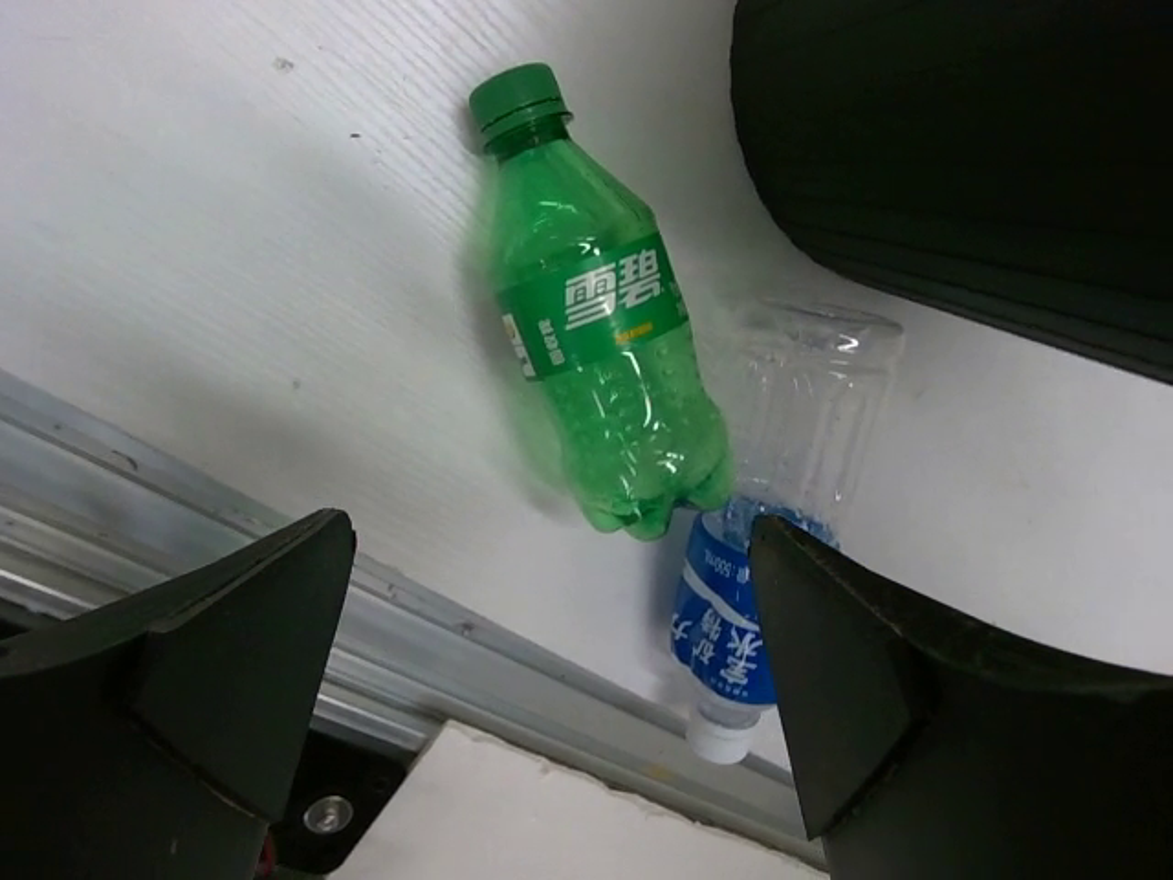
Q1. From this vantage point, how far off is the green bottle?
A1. Measured from the camera, the green bottle is 22.1 centimetres away.

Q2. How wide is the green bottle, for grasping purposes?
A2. A grasp on the green bottle requires a jaw opening of about 5.8 centimetres.

